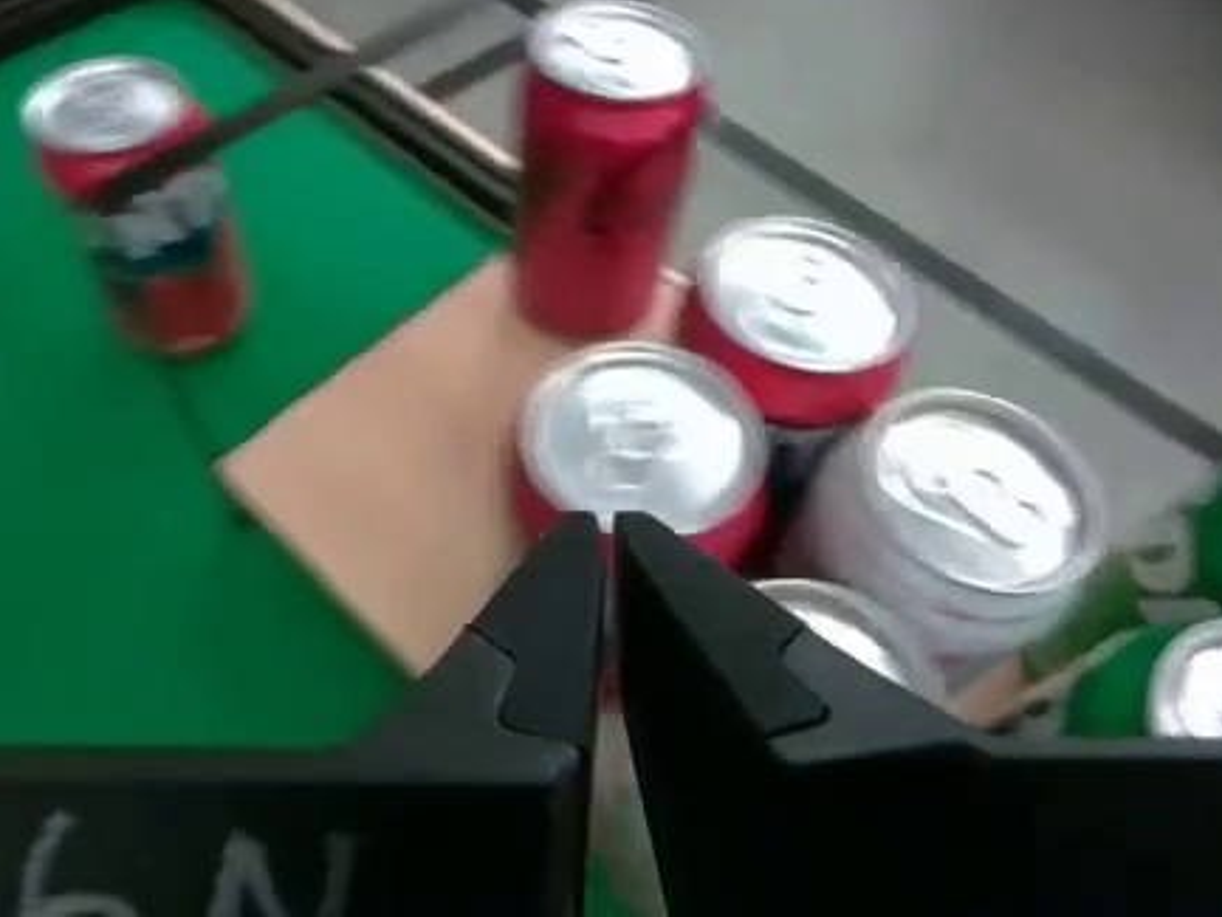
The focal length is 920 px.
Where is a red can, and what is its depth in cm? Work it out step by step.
Pixel: (642, 455)
Endpoints: (521, 434), (765, 462)
Size in the image = √((765 - 521)² + (462 - 434)²) = 246 px
Real size ≈ 5.7 cm
Depth = focal length · real size / size in the image = 920 · 5.7 / 246 = 21.3 cm
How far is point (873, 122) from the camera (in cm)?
185.4
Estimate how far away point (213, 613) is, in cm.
35.5
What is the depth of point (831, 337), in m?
0.234
